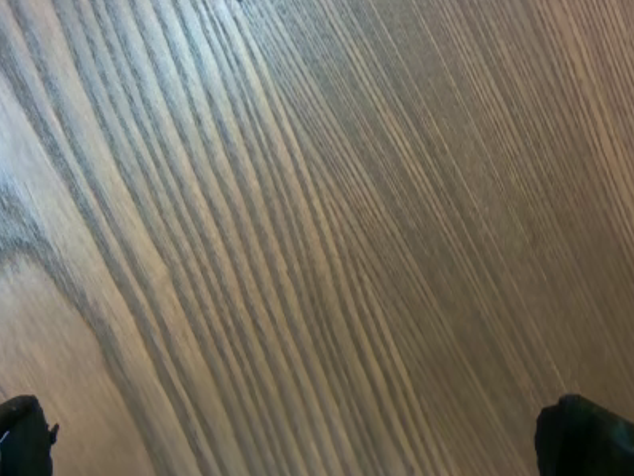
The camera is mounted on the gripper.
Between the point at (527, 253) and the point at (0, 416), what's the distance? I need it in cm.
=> 21.3 cm
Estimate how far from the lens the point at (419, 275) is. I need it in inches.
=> 8.9 in
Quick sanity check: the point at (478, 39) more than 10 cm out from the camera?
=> yes
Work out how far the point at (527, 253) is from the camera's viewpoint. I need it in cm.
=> 23.6 cm
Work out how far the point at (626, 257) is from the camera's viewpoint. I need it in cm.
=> 24.5 cm
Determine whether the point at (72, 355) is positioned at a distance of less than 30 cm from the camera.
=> yes
